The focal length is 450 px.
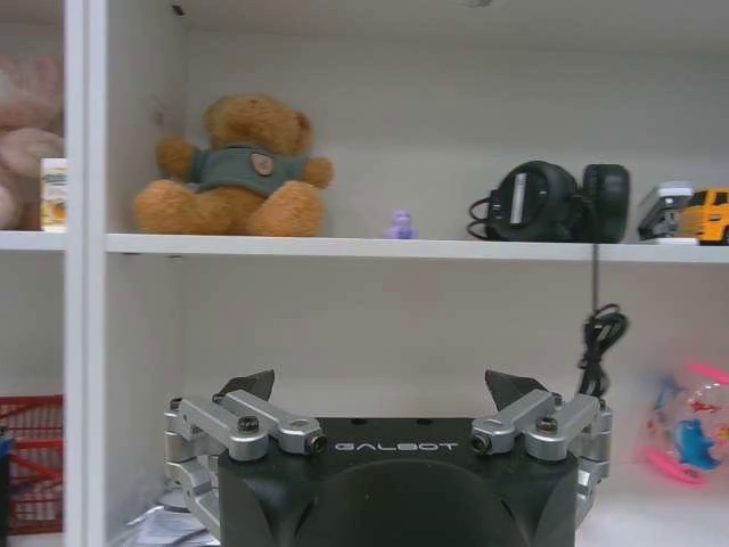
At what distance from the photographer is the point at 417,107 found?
2.286 feet

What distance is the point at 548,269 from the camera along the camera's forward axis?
0.71 metres

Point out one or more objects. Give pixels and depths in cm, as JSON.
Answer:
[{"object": "yellow toy truck", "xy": [709, 215], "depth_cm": 59.1}]

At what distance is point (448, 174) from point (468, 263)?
5.67 inches

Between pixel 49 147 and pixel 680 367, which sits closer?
pixel 49 147

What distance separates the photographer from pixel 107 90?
440 millimetres

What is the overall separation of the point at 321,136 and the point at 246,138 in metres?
0.14

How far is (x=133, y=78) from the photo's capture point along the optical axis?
1.620 ft

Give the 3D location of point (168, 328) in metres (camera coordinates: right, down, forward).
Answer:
(-0.264, 0.071, 0.616)

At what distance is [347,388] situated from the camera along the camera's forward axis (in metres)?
0.70

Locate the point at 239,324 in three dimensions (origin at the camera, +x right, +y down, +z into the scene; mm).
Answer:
(-183, 72, 687)

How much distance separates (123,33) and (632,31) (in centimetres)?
68.2

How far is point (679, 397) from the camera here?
67.5 cm

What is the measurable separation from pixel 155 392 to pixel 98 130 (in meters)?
0.32

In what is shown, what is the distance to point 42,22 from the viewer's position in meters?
0.65

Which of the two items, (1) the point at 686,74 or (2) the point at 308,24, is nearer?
(2) the point at 308,24

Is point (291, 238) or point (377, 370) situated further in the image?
point (377, 370)

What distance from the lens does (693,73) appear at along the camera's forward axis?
0.73 m
